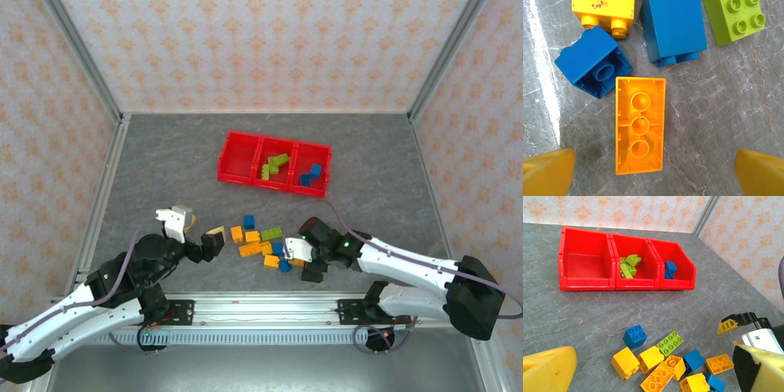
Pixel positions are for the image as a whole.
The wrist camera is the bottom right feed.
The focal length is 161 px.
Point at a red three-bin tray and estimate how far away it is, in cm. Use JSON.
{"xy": [586, 284], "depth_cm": 36.3}
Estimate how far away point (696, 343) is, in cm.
39.2
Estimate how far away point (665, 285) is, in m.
0.449
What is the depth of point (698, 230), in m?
0.922
